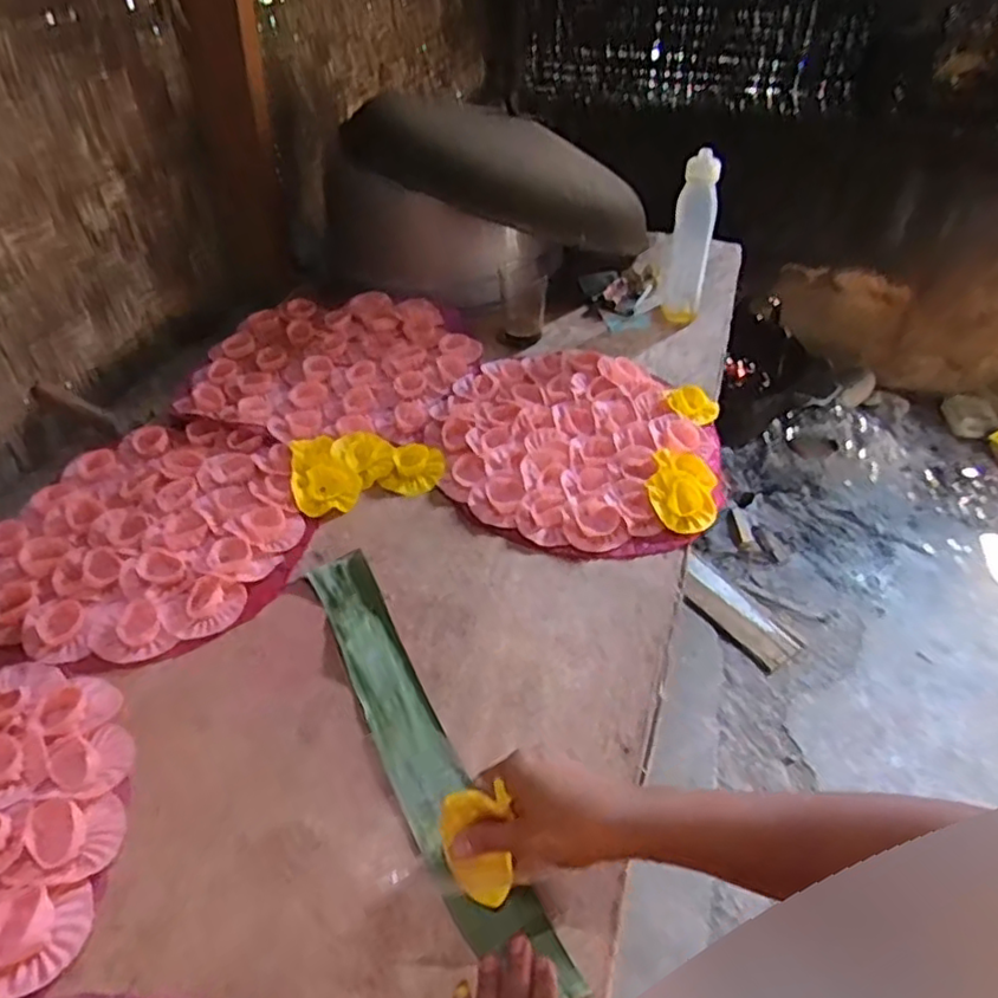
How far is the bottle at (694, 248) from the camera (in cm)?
101.0
